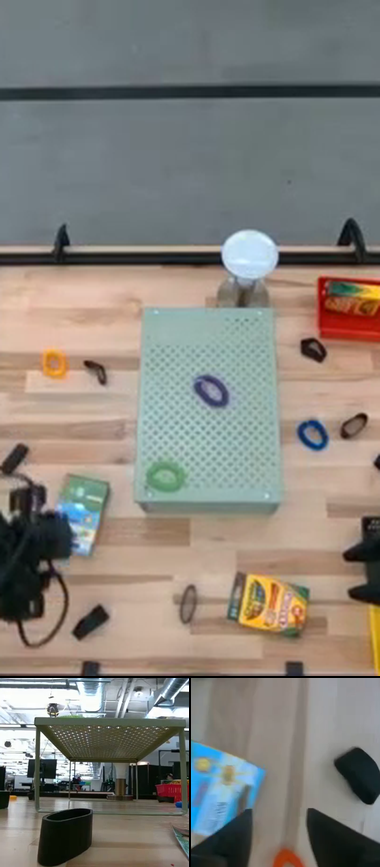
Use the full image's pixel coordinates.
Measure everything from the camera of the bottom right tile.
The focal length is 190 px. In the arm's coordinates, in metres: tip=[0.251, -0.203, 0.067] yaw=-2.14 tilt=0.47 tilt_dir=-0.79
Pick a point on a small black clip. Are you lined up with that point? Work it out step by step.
Small black clip: at (359, 774)
Going straight down, the gripper lands at: (265, 811)
Gap right in the picture ≈ 0.089 m
Gap up in the picture ≈ 0.036 m
Picture right, in the arm's axes = (cos(yaw), sin(yaw)) = (cos(-2.14), sin(-2.14)) = (-0.539, -0.842)
Picture up, in the arm's axes = (-sin(yaw), cos(yaw)) = (0.842, -0.539)
Move = gap right × picture right + gap up × picture up = 0.089 × (-0.539, -0.842) + 0.036 × (0.842, -0.539) = (-0.018, -0.094) m
Goal = tip + move = (0.251, -0.203) + (-0.018, -0.094) = (0.233, -0.297) m
Distance to move = √((-0.018)² + (-0.094)²) = 0.096 m
Lined up (within 0.02 m)? 0.096 ≥ 0.02, so no
